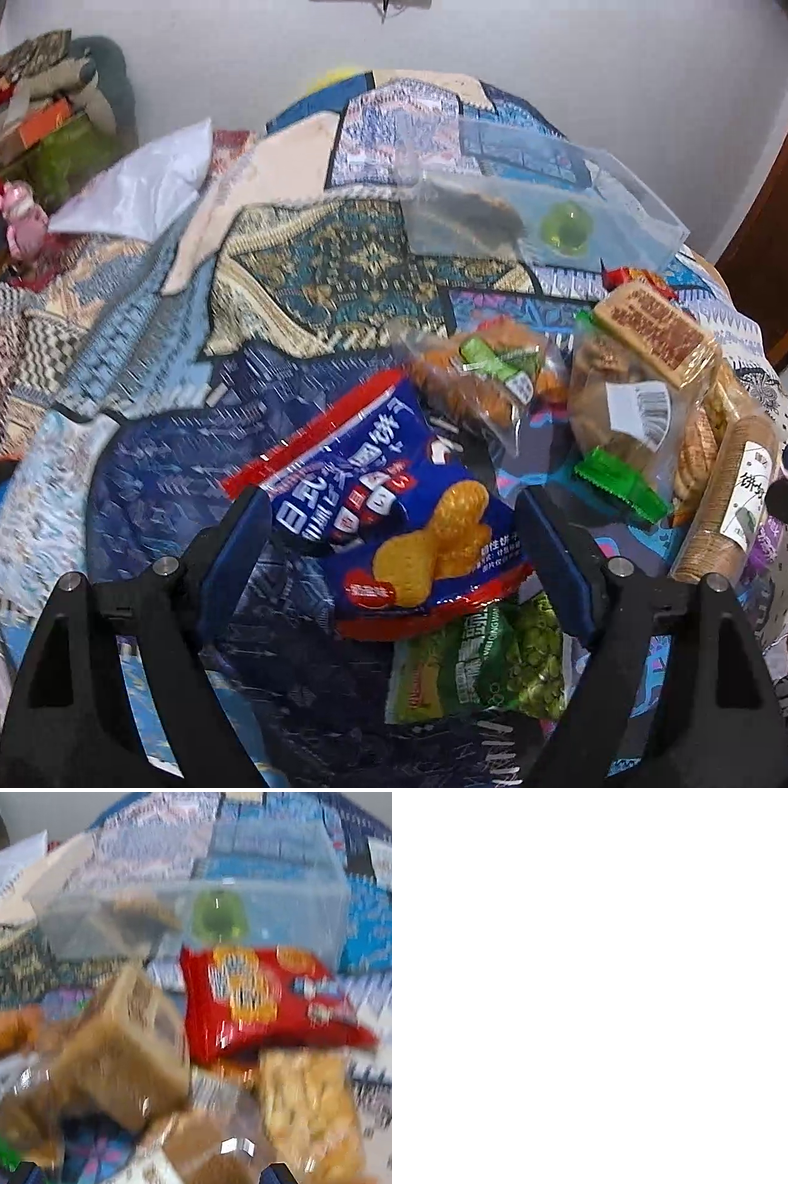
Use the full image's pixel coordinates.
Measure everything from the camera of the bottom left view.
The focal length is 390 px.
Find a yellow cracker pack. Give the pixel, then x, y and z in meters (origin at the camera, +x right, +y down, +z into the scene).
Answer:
(314, 1117), at (0.053, 0.055, 0.160)

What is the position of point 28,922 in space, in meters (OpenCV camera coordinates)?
(-0.190, -0.083, 0.424)

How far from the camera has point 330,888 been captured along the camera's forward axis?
0.249m

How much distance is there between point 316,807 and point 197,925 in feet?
1.405

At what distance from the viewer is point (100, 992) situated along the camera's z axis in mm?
183

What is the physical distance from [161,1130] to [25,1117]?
0.201 ft

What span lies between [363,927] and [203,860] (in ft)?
0.684

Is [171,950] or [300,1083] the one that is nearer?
[300,1083]

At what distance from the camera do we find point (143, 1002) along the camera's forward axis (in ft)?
0.612

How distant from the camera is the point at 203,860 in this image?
1.501ft

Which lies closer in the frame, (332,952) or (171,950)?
(332,952)

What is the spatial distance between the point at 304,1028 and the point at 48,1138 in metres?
0.144

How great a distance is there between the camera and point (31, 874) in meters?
0.523

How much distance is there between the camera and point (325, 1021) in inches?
8.47

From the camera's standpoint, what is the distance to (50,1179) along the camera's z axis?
16.0 cm

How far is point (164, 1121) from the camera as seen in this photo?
6.51 inches

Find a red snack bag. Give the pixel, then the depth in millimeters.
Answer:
(263, 1004), 224 millimeters

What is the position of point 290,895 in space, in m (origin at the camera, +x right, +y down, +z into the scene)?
(0.065, -0.065, 0.259)

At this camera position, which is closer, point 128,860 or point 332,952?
point 332,952
